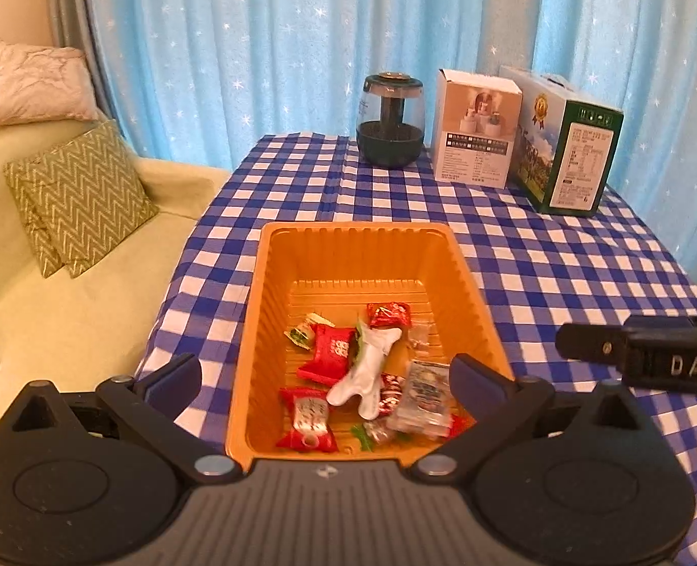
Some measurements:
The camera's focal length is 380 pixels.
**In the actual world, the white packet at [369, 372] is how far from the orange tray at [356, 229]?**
16.5 centimeters

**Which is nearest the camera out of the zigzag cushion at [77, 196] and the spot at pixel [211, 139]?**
the zigzag cushion at [77, 196]

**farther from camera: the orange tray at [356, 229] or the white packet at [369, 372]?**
the orange tray

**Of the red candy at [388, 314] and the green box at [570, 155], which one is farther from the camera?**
the green box

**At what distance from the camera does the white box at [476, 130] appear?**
58.0 centimeters

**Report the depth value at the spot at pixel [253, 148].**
72.7 centimeters

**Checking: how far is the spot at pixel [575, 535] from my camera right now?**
4.0 centimeters

